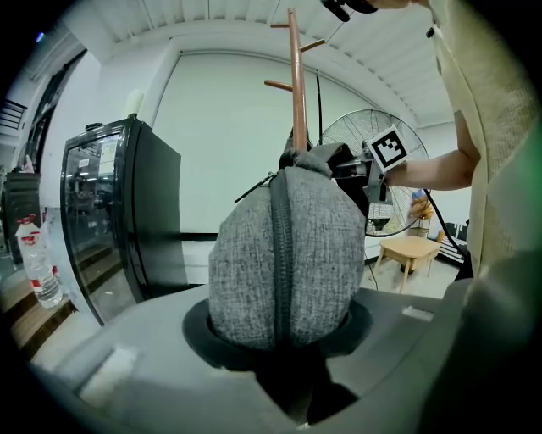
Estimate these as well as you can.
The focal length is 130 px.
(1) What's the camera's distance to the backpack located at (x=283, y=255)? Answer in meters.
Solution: 0.082
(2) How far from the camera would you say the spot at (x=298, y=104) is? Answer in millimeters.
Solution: 245
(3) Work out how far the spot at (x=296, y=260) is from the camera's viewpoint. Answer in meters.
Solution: 0.081
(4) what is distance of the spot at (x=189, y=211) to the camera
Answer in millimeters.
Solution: 1015
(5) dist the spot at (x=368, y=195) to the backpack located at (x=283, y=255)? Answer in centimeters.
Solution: 27.4
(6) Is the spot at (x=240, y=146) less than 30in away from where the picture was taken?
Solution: No
